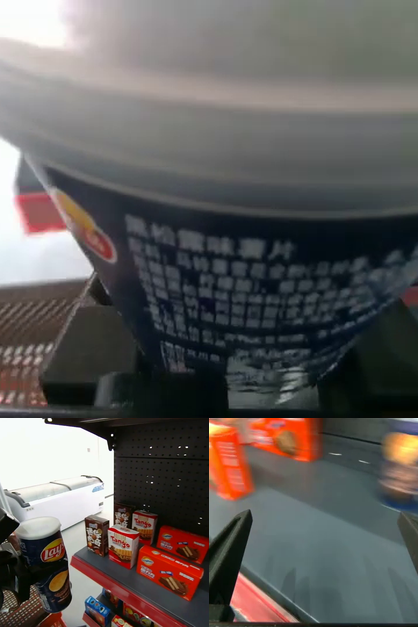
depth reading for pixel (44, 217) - 14 inches
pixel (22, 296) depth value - 14 inches
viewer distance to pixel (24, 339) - 15 inches
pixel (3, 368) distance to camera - 15 inches
